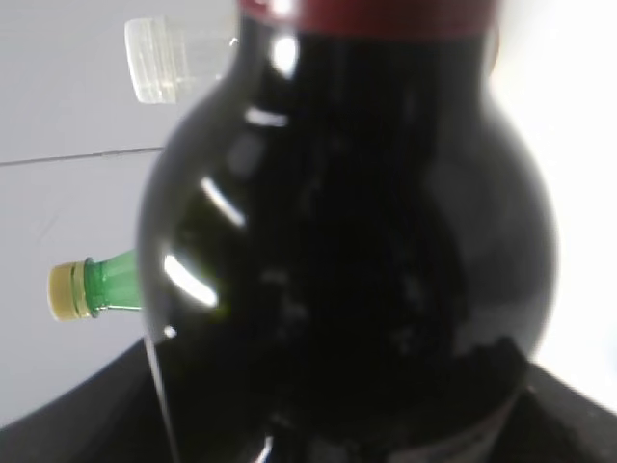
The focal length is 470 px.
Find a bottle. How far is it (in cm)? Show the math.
Location: (87, 288)
Opposite edges: (88, 258), (98, 315)
Span in pixels = √((98 − 88)² + (315 − 258)²) = 58 px
True span ≈ 3.1 cm
Depth = focal length × true span / span in pixels = 470 × 3.1 / 58 = 25.1 cm
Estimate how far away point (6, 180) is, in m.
0.420
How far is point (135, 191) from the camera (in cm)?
44.7
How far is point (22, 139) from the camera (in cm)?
41.0
